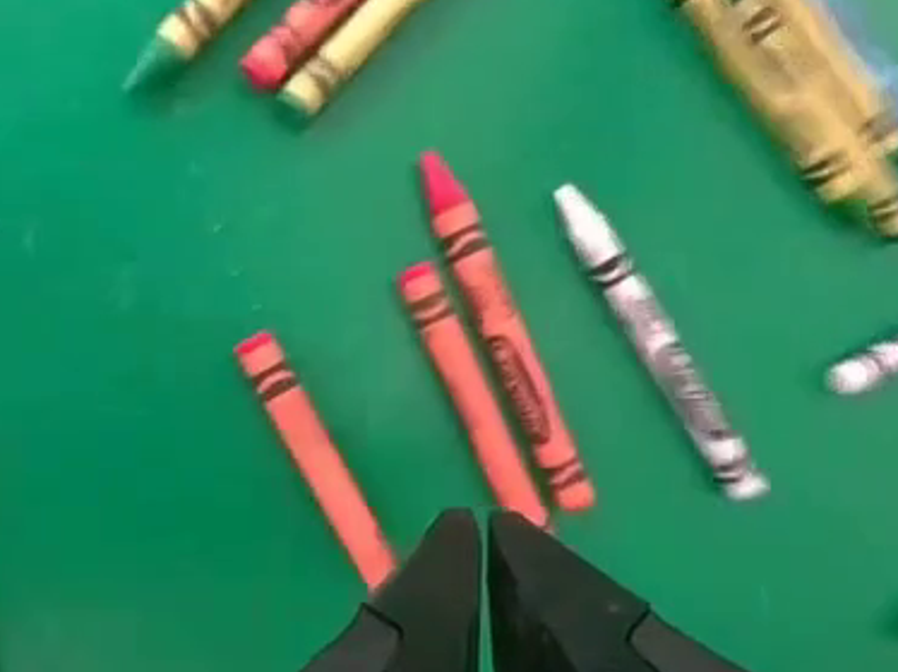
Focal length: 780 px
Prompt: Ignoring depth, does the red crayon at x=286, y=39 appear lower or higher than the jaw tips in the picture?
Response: higher

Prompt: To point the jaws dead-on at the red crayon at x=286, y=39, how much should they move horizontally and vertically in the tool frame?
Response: 3.8 centimeters to the left, then 7.3 centimeters up

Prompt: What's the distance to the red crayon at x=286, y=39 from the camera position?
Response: around 17.0 centimeters

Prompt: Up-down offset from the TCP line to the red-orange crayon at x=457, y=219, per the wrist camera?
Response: 3.5 centimeters up

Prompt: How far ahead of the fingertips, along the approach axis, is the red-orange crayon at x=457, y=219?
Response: around 8.8 centimeters

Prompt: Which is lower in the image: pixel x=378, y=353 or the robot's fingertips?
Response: the robot's fingertips

